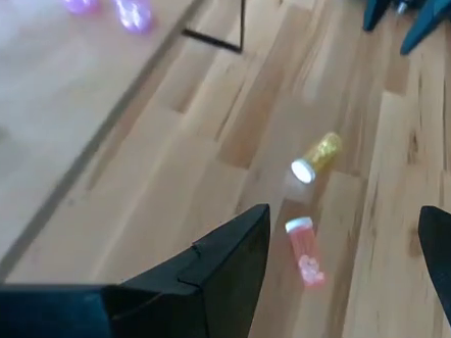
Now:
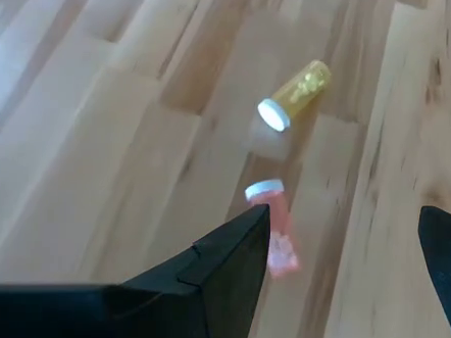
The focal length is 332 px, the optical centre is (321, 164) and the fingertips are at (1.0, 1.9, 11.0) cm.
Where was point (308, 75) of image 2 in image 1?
[325, 142]
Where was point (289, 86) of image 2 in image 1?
[313, 150]
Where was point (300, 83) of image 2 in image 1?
[319, 148]
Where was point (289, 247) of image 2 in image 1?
[316, 266]
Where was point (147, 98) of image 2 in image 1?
[208, 155]
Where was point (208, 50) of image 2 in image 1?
[251, 121]
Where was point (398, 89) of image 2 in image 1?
[388, 154]
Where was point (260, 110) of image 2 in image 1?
[293, 167]
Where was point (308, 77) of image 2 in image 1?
[325, 144]
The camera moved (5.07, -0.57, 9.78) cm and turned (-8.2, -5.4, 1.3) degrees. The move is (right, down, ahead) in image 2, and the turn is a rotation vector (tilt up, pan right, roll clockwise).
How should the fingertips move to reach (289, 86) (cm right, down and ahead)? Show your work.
Match in image 1: (313, 150)
Lens distortion: small
Without the rotation = (313, 150) rotated by (8.2, 5.4, -1.3) degrees = (344, 101)
Shift in x = 344 − 289 = 55 px
Pixels from centre = 344 − 321 = 23 px
Depth = (focal length × move right − pixels from centre × move ahead) ÷ shift = (332 × 5.07 − 23 × 9.78) ÷ 55 = (1683.24 − 224.94) ÷ 55 = 1458.3 ÷ 55 = 26.5 cm
Right of the camera = (x − centre x) × depth ÷ focal length = (289 − 321) × 26.5 ÷ 332 = -2.6 cm
Down from the camera = (y − centre y) × depth ÷ focal length = (86 − 164) × 26.5 ÷ 332 = -6.2 cm
From the fingertips = (right, down, depth) − fingertips = (-2.6, -6.2, 26.5) − (1.0, 1.9, 11.0) = (-3.6, -8.1, 15.5) cm
Between the fingers? no
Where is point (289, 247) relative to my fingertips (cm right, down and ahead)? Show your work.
Match in image 1: (316, 266)
Lens distortion: small
Without the rotation = (316, 266) rotated by (8.2, 5.4, -1.3) degrees = (349, 216)
Shift in x = 349 − 289 = 60 px
Pixels from centre = 349 − 321 = 28 px
Depth = (focal length × move right − pixels from centre × move ahead) ÷ shift = (332 × 5.07 − 28 × 9.78) ÷ 60 = (1683.24 − 273.84) ÷ 60 = 1409.4 ÷ 60 = 23.5 cm
Right of the camera = (x − centre x) × depth ÷ focal length = (289 − 321) × 23.5 ÷ 332 = -2.3 cm
Down from the camera = (y − centre y) × depth ÷ focal length = (247 − 164) × 23.5 ÷ 332 = 5.9 cm
From the fingertips = (right, down, depth) − fingertips = (-2.3, 5.9, 23.5) − (1.0, 1.9, 11.0) = (-3.3, 4.0, 12.5) cm
Between the fingers? no
